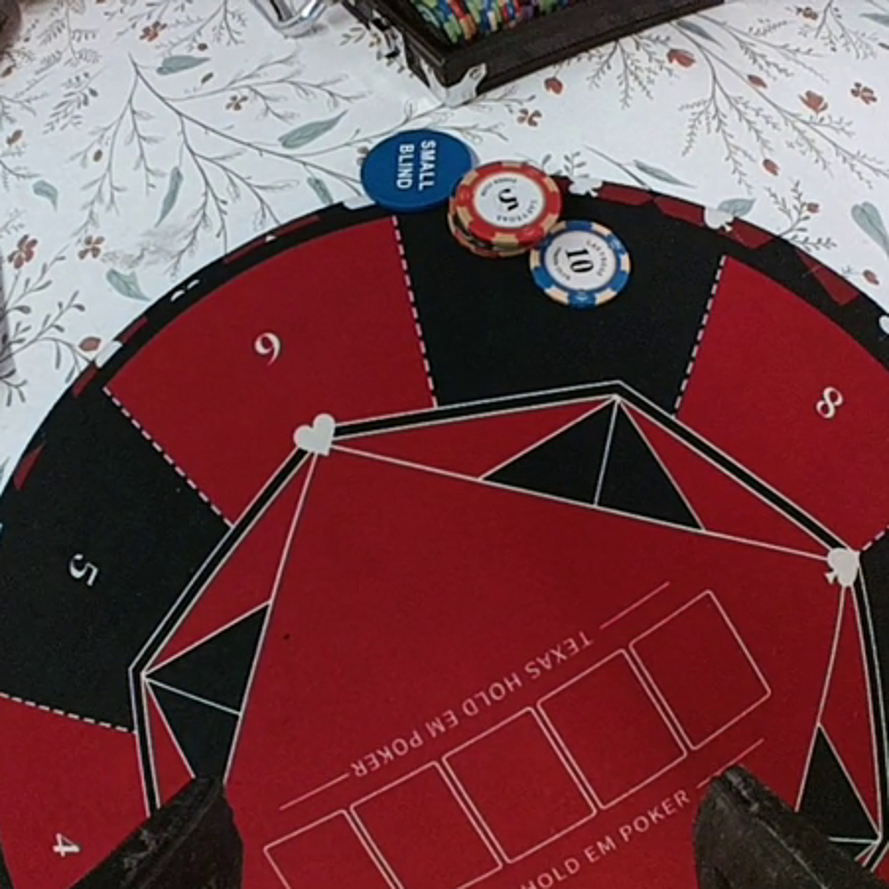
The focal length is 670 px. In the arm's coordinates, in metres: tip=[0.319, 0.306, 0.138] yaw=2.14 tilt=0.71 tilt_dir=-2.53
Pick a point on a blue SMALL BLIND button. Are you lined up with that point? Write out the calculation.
Blue SMALL BLIND button: pixel (418, 170)
Spot straight below the gripper: (481, 725)
Gap right in the picture ≈ -0.018 m
Gap up in the picture ≈ 0.222 m
Picture right, in the arm's axes = (cos(yaw), sin(yaw)) = (cos(2.14), sin(2.14)) = (-0.539, 0.842)
Picture up, in the arm's axes = (-sin(yaw), cos(yaw)) = (-0.842, -0.539)
Move = gap right × picture right + gap up × picture up = -0.018 × (-0.539, 0.842) + 0.222 × (-0.842, -0.539) = (-0.177, -0.135) m
New position = tip + move = (0.319, 0.306) + (-0.177, -0.135) = (0.142, 0.171) m
Length of the move = √((-0.177)² + (-0.135)²) = 0.223 m
Lined up (within 0.02 m)? 0.223 ≥ 0.02, so no
